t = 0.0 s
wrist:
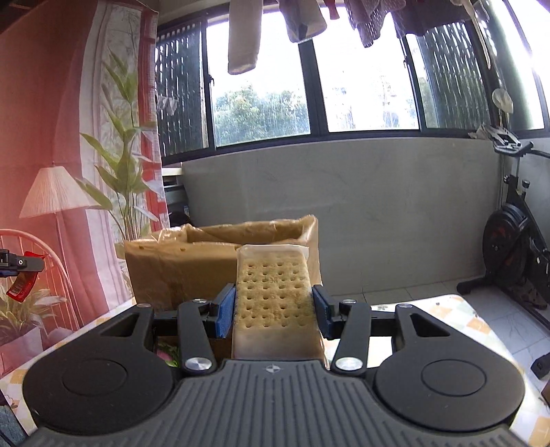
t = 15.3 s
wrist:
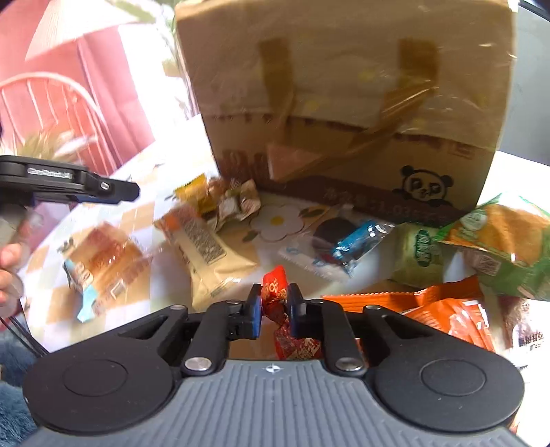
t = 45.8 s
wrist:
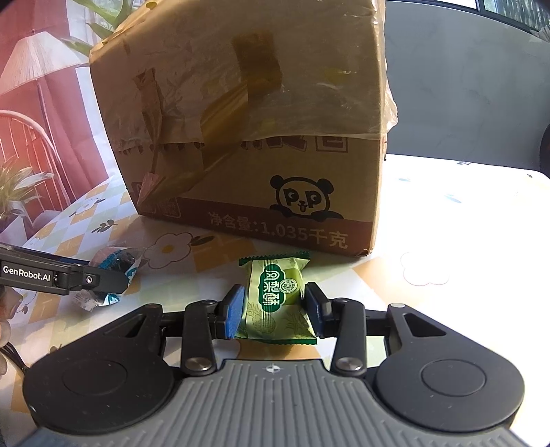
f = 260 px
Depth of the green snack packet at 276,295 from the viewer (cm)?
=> 13.1
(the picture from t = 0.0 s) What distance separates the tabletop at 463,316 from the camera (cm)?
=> 40.4
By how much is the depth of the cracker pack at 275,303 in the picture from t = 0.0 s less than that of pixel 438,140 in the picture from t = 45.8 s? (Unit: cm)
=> 104.1
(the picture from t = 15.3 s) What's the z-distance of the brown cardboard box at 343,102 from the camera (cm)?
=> 17.2
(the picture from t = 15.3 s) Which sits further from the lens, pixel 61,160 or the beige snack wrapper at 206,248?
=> pixel 61,160
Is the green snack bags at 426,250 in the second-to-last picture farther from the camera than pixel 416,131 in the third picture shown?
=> no
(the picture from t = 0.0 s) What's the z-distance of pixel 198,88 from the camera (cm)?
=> 164.7
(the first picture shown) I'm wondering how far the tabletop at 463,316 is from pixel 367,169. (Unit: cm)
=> 117.4
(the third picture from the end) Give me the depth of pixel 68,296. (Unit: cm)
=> 50.5
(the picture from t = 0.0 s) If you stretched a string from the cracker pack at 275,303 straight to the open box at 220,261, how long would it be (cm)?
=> 20.0
